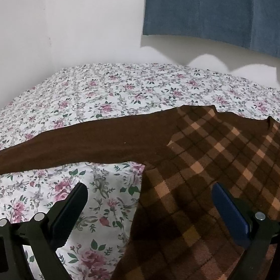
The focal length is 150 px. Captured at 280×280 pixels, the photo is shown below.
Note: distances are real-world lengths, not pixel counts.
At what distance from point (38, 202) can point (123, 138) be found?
0.610 ft

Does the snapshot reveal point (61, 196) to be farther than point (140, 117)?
No

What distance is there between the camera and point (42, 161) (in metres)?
0.238

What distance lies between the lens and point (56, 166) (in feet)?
0.778

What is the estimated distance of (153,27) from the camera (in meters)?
0.542

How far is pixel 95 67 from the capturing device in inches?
26.93

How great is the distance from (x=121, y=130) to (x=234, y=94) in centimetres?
40.3

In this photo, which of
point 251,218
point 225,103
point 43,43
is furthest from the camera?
point 43,43

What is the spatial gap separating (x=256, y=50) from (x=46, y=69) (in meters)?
1.169

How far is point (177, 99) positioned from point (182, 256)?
1.250 feet

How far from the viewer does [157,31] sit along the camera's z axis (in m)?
0.544

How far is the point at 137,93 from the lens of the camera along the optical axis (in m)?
0.417

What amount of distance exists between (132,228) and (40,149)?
0.230 metres

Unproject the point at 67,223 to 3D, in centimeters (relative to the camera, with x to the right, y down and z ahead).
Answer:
(-4.3, 4.9, 7.3)

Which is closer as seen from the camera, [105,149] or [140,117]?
[105,149]

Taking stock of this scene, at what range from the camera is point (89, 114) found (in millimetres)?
359

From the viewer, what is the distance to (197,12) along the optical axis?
39.9 centimetres

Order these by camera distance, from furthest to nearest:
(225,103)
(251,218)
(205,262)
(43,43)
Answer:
(43,43) → (225,103) → (205,262) → (251,218)

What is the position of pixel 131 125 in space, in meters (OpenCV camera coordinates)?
(-0.016, -0.030, 0.313)

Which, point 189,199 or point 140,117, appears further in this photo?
point 140,117

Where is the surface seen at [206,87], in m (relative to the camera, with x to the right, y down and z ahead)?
(0.224, -0.178, 0.464)

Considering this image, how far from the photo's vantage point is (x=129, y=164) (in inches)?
9.59

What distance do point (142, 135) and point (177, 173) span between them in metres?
0.105
